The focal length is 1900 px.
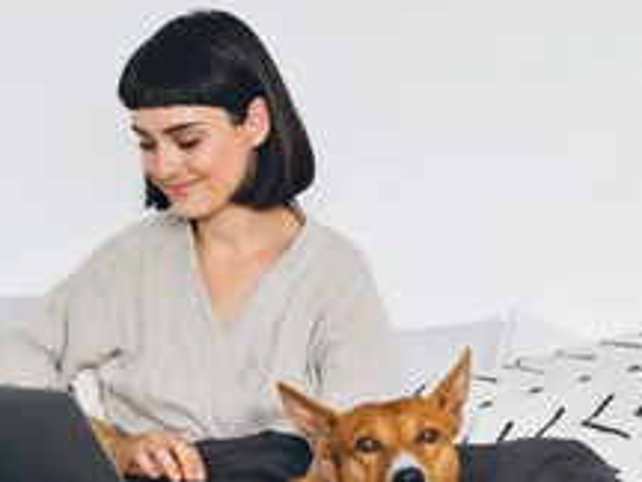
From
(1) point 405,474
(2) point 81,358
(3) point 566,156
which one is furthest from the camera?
(3) point 566,156

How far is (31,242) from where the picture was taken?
10.6 feet

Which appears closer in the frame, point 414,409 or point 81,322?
point 414,409

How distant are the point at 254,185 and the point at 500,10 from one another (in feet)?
2.35

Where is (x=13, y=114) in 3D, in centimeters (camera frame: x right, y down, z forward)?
(-52, -22, 323)

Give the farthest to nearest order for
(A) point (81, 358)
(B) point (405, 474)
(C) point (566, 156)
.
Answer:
(C) point (566, 156) > (A) point (81, 358) > (B) point (405, 474)

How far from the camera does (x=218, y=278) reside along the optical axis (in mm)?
2730

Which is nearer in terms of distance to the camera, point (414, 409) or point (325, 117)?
point (414, 409)

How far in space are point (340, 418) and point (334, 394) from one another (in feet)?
2.14

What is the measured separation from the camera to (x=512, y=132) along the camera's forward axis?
3.24 meters

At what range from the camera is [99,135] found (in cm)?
325

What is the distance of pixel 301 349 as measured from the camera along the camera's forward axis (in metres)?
2.62

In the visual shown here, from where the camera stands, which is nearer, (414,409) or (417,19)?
(414,409)

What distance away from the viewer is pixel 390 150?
3241mm

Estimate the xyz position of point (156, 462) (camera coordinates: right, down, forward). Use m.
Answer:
(-0.20, 0.27, 2.33)

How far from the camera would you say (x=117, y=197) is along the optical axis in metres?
3.24

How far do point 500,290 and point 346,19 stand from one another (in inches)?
20.8

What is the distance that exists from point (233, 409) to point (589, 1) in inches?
41.6

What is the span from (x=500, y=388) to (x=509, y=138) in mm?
700

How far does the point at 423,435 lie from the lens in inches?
72.2

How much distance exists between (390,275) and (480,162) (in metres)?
0.24

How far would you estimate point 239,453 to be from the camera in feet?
7.90

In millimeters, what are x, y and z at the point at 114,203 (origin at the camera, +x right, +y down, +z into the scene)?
(-353, -63, 3239)
